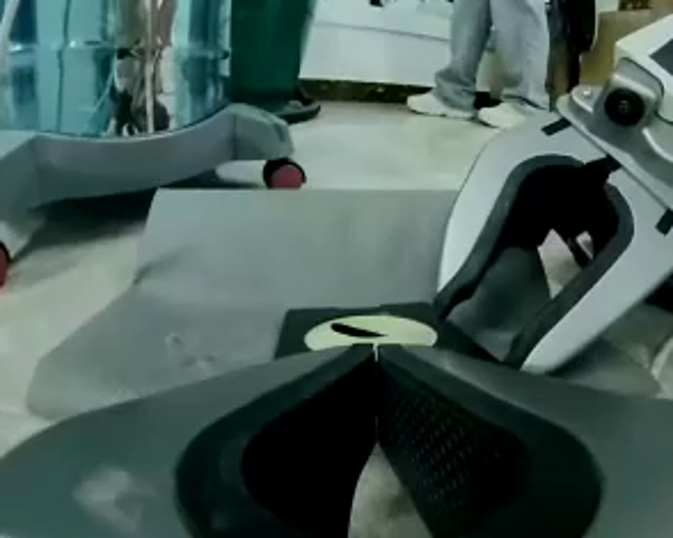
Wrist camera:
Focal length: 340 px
<question>What distance separates the spot at 539,28 from the spot at 252,83 (inches)?</question>
<answer>36.7</answer>
<question>Tell me: the spot at 76,72 or the spot at 539,28, which is nearer the camera?</question>
<answer>spot at 76,72</answer>
<question>From where this photo was taken, how far away is the spot at 60,117 (inches)?</question>
<answer>8.9</answer>
<question>What is the distance between the camera and the spot at 470,266 (inches)?</question>
<answer>5.4</answer>
<question>how much further is the spot at 417,81 than the spot at 133,115 from the cam
(in inches)</question>
<answer>45.3</answer>
